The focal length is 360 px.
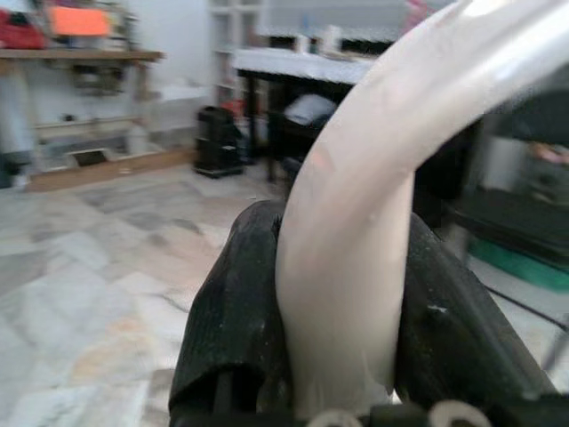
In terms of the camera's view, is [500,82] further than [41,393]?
No

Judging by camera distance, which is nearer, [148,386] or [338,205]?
[338,205]

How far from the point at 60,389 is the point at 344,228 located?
1.088m

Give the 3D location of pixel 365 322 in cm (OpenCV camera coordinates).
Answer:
(1.4, 1.9, 6.1)

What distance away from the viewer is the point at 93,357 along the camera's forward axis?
96.5cm

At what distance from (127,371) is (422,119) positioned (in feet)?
3.511

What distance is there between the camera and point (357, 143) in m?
0.070

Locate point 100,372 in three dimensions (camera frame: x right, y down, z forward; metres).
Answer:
(-0.481, 0.424, 0.929)

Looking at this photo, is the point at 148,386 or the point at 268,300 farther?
the point at 148,386

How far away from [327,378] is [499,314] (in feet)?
0.107

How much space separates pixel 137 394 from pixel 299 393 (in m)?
0.996

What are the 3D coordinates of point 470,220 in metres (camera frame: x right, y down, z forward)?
(0.521, 0.032, 1.008)

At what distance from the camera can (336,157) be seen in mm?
74

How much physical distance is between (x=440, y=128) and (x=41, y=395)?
112.1cm

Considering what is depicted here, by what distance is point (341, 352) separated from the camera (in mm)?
61

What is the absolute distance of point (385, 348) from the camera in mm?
62

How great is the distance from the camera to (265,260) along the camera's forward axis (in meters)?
0.070

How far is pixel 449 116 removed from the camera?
6.5 centimetres

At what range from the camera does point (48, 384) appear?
2.932ft

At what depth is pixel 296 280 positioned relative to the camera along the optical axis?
63mm
